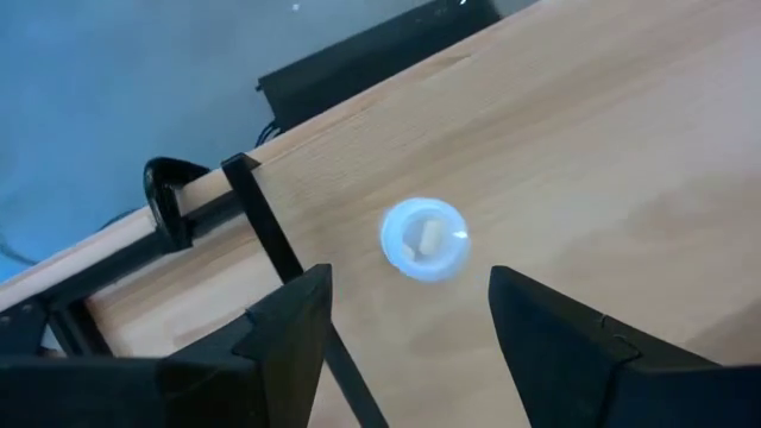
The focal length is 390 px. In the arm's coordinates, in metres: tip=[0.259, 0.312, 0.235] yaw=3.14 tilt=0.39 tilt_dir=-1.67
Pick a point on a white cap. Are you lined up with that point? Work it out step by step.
White cap: pixel (423, 230)
Spot straight below the gripper: (396, 260)
Offset right in the picture ≈ 0.015 m
Offset up in the picture ≈ 0.016 m
Picture right, in the arm's axes = (cos(yaw), sin(yaw)) = (cos(3.14), sin(3.14)) = (-1.000, 0.002)
Picture up, in the arm's axes = (-sin(yaw), cos(yaw)) = (-0.002, -1.000)
Move = offset right × picture right + offset up × picture up = 0.015 × (-1.000, 0.002) + 0.016 × (-0.002, -1.000) = (-0.015, -0.016) m
Goal = tip + move = (0.259, 0.312) + (-0.015, -0.016) = (0.244, 0.296) m
Distance to move = √((-0.015)² + (-0.016)²) = 0.022 m
Lined up (within 0.02 m)? 0.022 ≥ 0.02, so no
